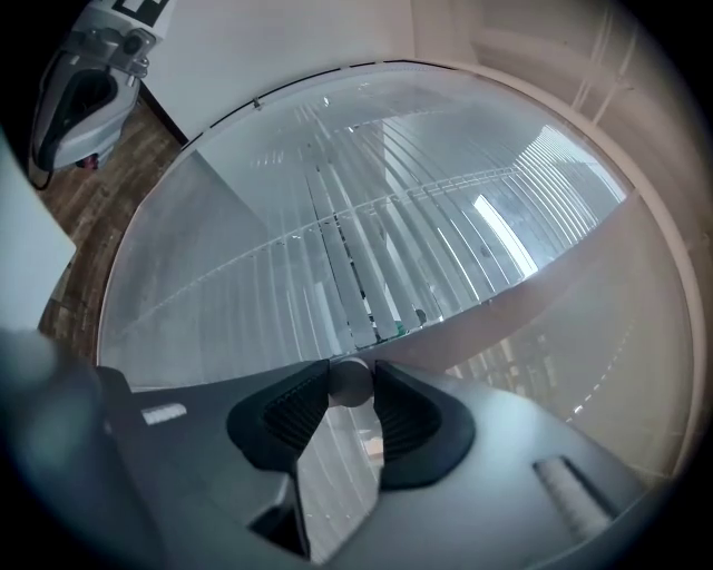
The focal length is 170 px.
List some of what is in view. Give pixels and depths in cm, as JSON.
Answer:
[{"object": "small round knob", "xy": [350, 380], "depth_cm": 9.6}]

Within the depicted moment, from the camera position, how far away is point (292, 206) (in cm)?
23.0

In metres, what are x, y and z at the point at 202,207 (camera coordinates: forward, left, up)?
(0.281, 0.332, 0.160)

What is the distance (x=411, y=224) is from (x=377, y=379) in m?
0.148

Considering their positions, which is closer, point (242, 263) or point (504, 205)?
point (504, 205)

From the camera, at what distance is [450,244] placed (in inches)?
5.94

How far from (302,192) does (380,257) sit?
17.1 centimetres

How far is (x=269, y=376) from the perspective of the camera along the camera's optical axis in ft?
0.225

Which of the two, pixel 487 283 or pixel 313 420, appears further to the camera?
pixel 487 283

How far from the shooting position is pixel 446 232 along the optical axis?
156mm

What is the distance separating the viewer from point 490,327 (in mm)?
102

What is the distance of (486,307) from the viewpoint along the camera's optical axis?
10.6cm

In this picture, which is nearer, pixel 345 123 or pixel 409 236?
pixel 409 236

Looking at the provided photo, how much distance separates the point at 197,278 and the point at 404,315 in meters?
0.296

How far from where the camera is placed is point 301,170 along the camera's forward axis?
0.837 ft

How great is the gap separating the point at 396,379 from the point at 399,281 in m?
0.089

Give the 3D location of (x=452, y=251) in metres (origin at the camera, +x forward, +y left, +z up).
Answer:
(0.148, -0.096, 0.028)

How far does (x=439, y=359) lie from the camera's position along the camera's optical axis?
111mm
